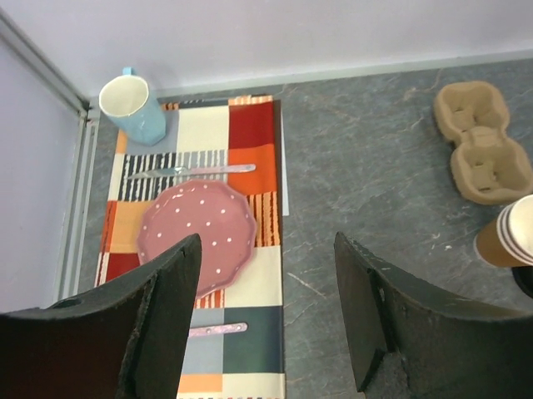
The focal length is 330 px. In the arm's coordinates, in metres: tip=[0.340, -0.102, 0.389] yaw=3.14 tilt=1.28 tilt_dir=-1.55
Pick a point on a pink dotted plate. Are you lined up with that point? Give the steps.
Pink dotted plate: at (206, 208)
Spot straight below the gripper: (287, 308)
Offset right in the image ≈ -0.133 m
Offset up in the image ≈ 0.162 m
Image right, in the arm's axes = (cos(yaw), sin(yaw)) = (cos(3.14), sin(3.14)) = (-1.000, 0.002)
Image up, in the arm's axes = (-sin(yaw), cos(yaw)) = (-0.002, -1.000)
Move = offset right * image right + offset up * image up = -0.133 * (-1.000, 0.002) + 0.162 * (-0.002, -1.000) = (0.133, -0.162) m
Target = tip + move = (0.340, -0.102) + (0.133, -0.162) = (0.473, -0.264) m
Length of the move = sqrt(0.133^2 + (-0.162)^2) = 0.210 m
Lined up (within 0.02 m)? 0.210 >= 0.02, so no
